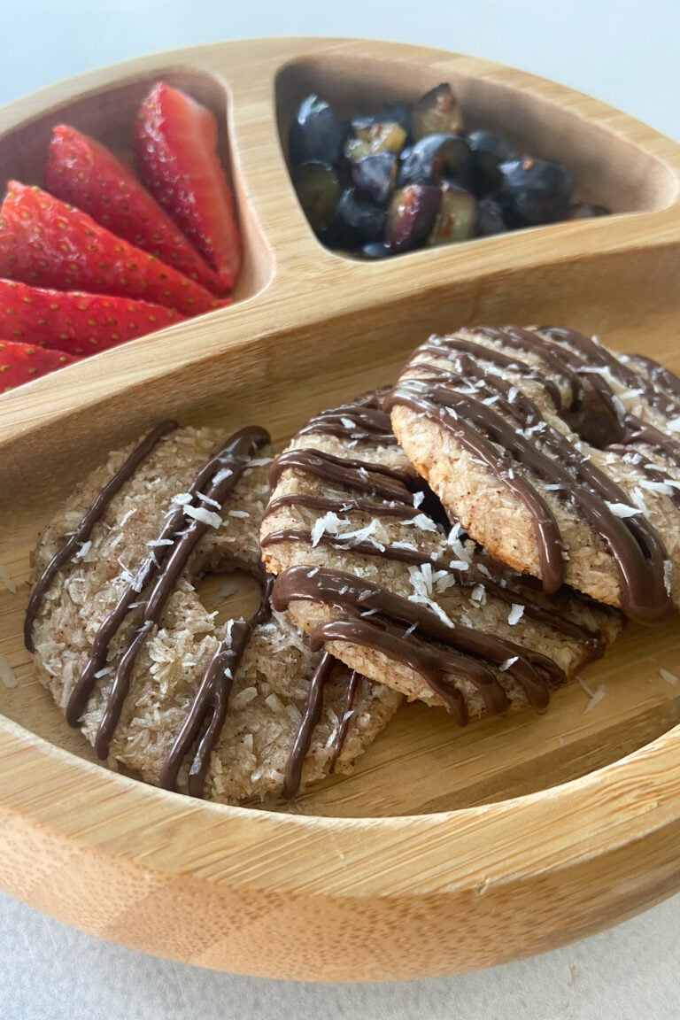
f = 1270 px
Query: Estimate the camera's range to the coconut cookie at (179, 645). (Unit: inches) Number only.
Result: 7.4
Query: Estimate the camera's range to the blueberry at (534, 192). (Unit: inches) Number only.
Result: 9.6
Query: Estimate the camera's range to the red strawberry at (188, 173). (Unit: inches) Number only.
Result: 9.6
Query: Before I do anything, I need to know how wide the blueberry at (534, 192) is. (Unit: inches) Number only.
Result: 0.6
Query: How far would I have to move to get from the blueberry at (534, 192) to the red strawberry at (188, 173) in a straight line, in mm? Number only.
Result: 67
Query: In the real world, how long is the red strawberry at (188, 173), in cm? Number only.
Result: 4.1
